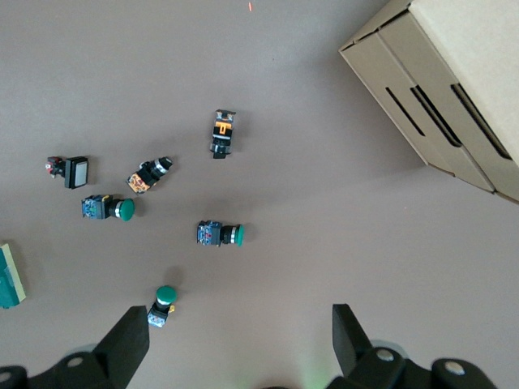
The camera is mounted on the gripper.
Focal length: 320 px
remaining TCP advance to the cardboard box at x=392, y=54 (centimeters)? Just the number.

18

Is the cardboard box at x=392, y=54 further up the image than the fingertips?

yes

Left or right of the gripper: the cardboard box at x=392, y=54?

right

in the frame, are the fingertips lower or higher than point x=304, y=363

higher

